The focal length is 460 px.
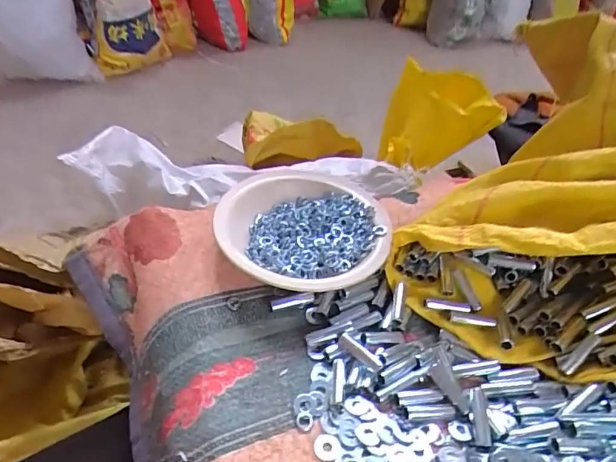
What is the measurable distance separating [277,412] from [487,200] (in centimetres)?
26.4

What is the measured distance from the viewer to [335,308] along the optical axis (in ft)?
1.419

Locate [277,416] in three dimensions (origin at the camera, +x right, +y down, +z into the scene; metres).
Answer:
(-0.023, 0.142, 0.357)

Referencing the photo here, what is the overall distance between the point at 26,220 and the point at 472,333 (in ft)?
3.510

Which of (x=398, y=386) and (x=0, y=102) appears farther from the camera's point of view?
(x=0, y=102)

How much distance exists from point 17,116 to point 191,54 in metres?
0.497

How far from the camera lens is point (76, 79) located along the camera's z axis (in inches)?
51.70

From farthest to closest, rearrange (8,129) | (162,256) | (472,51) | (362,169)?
(472,51), (8,129), (362,169), (162,256)

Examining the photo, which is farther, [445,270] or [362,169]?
[362,169]

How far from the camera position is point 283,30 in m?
1.462

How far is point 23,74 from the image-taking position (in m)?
1.256

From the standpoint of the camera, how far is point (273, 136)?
111.9cm

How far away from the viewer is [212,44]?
1.389 metres

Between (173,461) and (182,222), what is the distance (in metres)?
0.239

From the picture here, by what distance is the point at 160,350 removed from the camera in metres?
0.395

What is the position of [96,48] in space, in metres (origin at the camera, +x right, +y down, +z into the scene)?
(-0.593, -0.511, 1.294)

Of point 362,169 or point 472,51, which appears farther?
point 472,51

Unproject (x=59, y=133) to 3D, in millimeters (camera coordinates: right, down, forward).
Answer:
(-668, -263, 1244)

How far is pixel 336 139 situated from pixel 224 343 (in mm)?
788

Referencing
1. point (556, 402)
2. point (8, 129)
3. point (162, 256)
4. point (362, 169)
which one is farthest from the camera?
point (8, 129)

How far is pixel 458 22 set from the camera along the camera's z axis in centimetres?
209.3

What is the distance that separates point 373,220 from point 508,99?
0.862 m

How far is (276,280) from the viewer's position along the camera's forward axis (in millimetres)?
395
